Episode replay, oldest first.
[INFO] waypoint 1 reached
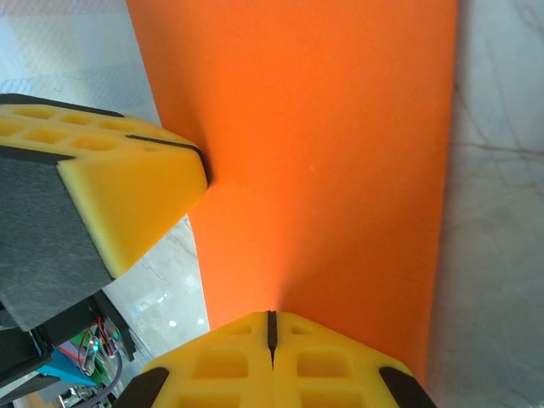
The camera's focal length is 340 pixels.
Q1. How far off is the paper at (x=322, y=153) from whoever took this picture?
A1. 6.9 centimetres

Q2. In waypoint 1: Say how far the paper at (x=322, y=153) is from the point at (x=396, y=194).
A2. 1.7 centimetres

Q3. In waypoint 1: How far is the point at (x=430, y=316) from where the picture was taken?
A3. 6.8 centimetres

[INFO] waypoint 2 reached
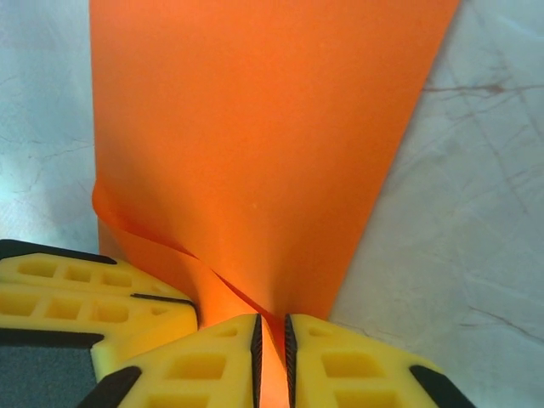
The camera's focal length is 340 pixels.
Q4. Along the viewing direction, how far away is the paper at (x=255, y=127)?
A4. 8.3 centimetres

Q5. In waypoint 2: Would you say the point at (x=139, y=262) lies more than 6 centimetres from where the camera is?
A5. yes

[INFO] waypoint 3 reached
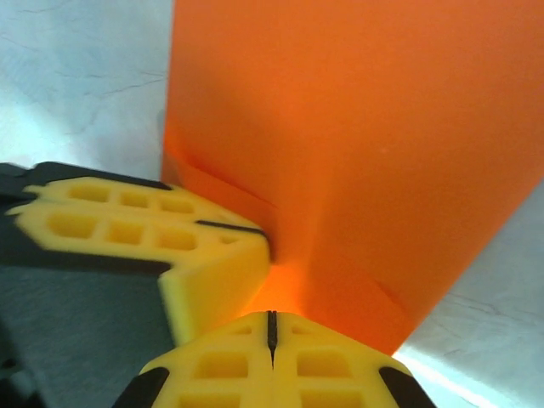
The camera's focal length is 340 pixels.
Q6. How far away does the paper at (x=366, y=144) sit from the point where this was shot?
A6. 7.7 centimetres

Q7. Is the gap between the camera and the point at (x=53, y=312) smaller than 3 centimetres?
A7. no

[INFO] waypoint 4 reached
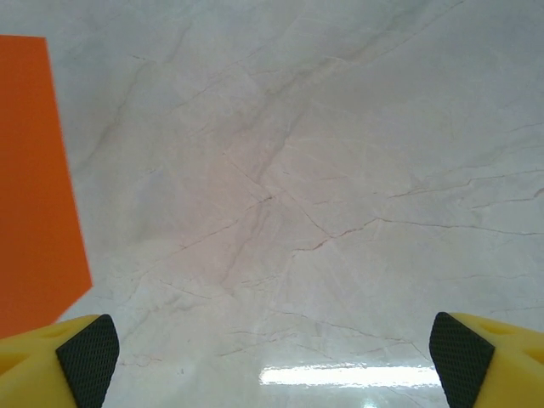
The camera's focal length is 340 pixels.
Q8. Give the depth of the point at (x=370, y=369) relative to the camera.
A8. 23.6 centimetres

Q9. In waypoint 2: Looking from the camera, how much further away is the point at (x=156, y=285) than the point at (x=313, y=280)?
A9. 3.1 centimetres

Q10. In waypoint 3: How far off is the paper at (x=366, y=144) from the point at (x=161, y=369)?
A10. 6.4 centimetres

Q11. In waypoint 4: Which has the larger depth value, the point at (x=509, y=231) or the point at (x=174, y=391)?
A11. the point at (x=174, y=391)

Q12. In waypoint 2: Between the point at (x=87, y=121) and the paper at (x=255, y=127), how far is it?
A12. 7.2 centimetres

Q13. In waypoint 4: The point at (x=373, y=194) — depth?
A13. 23.4 centimetres

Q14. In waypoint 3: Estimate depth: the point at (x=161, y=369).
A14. 6.3 centimetres

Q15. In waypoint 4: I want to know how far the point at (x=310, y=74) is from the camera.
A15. 25.2 centimetres

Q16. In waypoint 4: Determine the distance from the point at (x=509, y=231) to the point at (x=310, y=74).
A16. 17.0 centimetres

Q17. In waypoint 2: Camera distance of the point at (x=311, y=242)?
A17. 8.6 centimetres

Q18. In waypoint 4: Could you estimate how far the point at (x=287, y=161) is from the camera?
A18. 26.1 centimetres

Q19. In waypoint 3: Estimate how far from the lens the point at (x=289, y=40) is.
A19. 7.9 centimetres

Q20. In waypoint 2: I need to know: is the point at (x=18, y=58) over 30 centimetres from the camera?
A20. no

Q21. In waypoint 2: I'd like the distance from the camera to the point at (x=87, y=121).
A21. 11.8 centimetres

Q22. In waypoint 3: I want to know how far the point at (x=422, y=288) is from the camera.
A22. 8.2 centimetres

